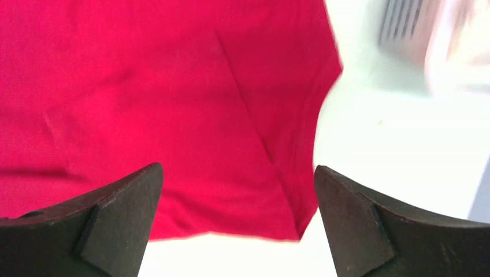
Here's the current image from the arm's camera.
### How far do the fingertips need to slide left or right to match up with the red cloth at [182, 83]? Measure in inches.
Left: 2 inches

